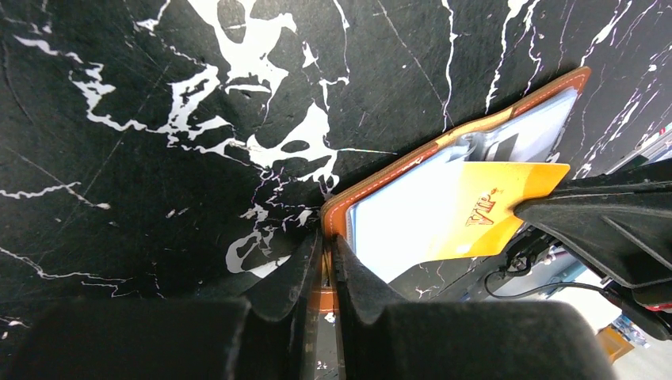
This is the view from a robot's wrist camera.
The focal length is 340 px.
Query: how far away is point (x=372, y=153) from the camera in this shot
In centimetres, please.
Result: 13.2
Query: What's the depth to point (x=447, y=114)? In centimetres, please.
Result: 14.1
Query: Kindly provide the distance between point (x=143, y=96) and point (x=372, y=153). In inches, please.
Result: 3.2
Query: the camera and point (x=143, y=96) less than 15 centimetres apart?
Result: Yes.
